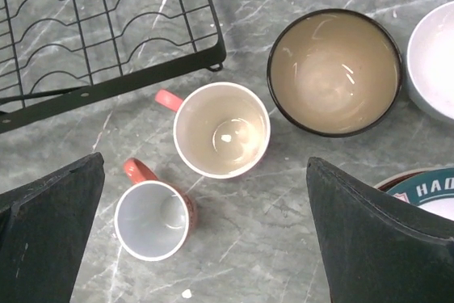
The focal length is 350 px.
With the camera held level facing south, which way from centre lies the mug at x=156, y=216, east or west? East
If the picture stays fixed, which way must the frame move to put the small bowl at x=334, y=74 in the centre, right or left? Right
